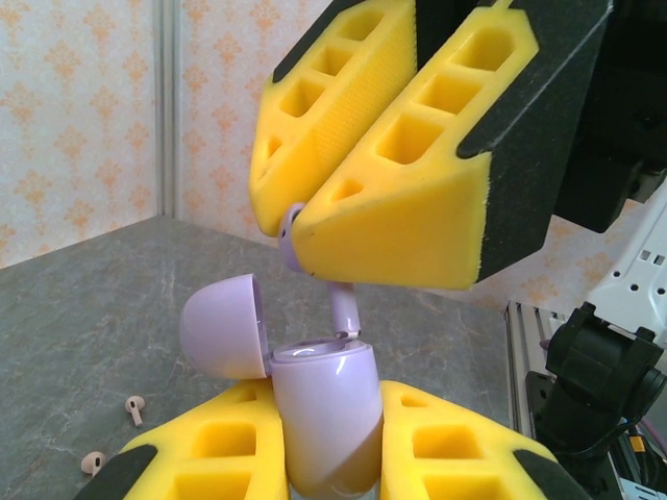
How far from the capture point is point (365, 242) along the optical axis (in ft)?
0.261

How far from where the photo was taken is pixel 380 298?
668mm

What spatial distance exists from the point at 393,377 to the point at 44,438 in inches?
13.80

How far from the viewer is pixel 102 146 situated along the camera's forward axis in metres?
0.727

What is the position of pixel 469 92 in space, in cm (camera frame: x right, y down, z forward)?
(2.7, -3.0, 7.7)

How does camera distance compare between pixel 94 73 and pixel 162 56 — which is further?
pixel 162 56

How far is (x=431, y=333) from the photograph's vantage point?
58.9 cm

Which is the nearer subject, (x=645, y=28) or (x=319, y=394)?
(x=319, y=394)

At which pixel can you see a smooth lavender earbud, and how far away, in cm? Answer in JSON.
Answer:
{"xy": [289, 231], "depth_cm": 8.8}

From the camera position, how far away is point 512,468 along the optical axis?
0.189ft

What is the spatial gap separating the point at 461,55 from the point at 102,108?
78.2cm

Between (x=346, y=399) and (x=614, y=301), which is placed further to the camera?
(x=614, y=301)

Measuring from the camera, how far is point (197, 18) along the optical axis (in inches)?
29.81

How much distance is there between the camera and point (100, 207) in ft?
2.478

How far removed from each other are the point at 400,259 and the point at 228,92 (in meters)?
0.794

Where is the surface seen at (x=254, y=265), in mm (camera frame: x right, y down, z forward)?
(-128, 25, 712)

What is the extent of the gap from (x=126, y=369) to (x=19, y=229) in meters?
0.355

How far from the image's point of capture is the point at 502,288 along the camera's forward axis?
72.2 centimetres
